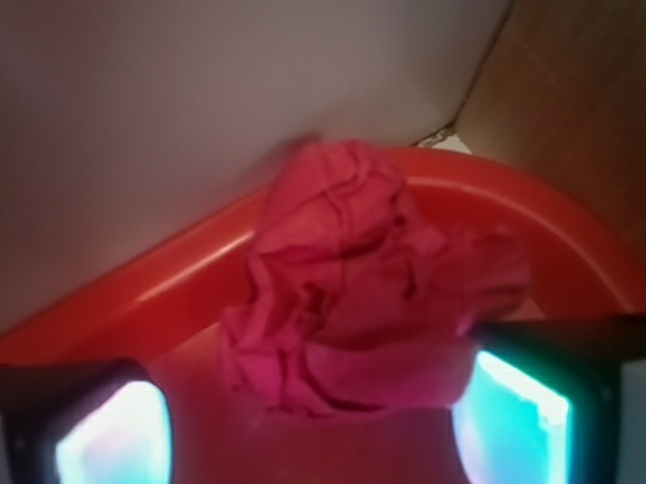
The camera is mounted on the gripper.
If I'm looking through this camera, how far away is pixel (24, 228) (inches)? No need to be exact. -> 2
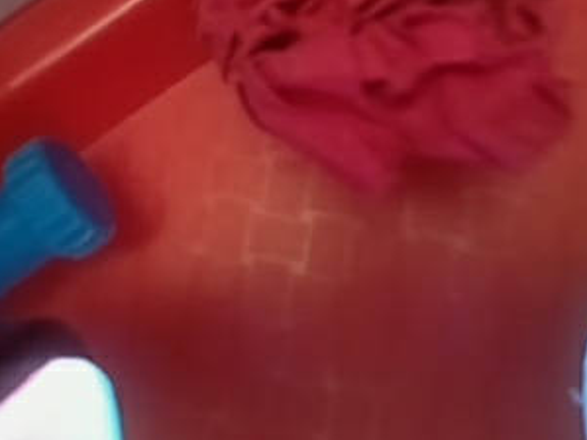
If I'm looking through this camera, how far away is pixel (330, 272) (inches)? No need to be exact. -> 4
